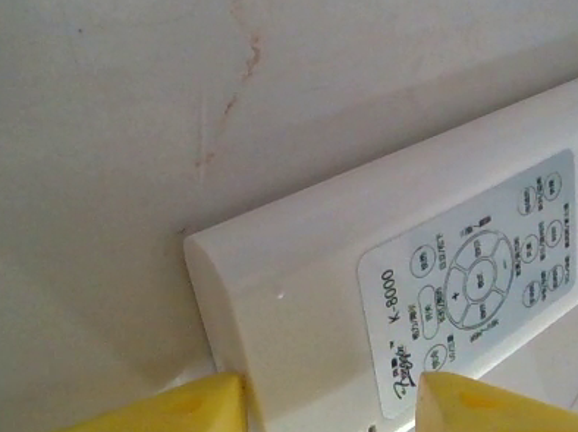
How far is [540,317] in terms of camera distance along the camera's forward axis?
0.127 metres

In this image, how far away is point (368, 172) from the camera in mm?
100

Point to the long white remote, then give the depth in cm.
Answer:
[439,277], 10.6 cm

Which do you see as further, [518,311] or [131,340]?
[518,311]

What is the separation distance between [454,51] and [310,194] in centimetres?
4.9

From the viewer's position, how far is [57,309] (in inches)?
3.47

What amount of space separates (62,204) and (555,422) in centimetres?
7.3

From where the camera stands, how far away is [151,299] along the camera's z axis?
0.314ft

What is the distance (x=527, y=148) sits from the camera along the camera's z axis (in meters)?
0.112

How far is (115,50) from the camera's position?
0.083m

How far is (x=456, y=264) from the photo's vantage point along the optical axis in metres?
0.107

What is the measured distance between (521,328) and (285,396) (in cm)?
6.0

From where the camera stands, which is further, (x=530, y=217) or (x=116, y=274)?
(x=530, y=217)

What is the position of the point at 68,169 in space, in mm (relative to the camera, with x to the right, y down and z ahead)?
(-31, -7, 84)

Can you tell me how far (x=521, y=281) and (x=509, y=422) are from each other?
0.054m

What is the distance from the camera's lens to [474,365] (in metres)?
0.118

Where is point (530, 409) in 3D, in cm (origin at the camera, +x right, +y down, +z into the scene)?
(3.2, 2.5, 7.5)
